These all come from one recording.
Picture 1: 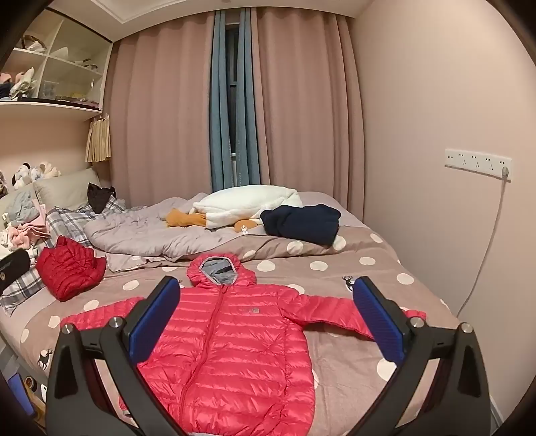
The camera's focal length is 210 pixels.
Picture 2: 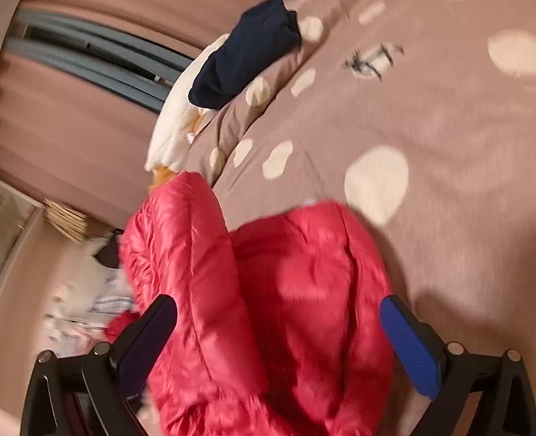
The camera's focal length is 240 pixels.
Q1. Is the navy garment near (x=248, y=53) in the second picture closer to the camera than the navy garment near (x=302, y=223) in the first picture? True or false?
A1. True.

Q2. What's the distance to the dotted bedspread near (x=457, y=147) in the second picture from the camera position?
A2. 13 cm.

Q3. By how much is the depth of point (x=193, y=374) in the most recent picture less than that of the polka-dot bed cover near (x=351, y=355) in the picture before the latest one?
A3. 23 cm.

